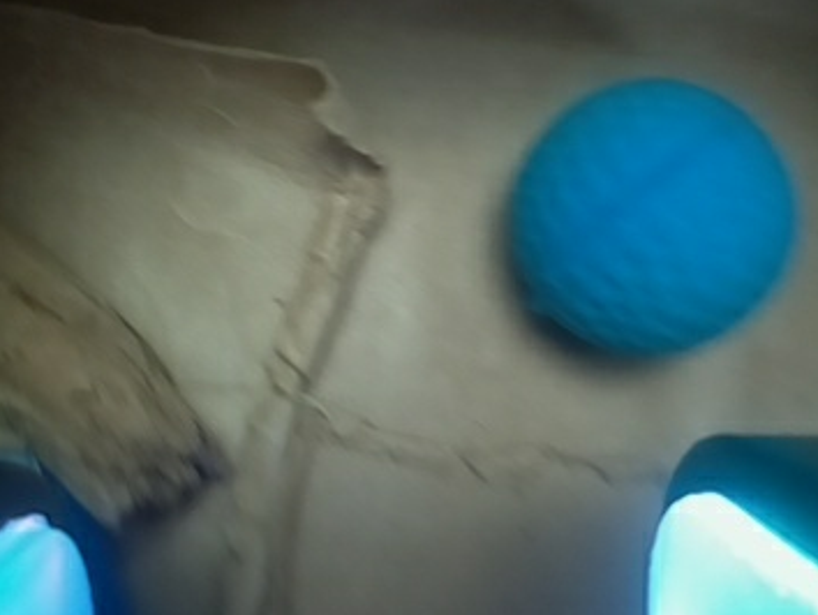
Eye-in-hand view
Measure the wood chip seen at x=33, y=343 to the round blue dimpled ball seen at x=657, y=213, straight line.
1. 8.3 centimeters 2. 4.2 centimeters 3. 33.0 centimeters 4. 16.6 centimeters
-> 1
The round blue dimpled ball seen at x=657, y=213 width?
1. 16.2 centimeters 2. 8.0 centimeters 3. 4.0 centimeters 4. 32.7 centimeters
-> 3
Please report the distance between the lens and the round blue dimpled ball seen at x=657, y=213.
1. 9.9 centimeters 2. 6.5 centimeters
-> 1
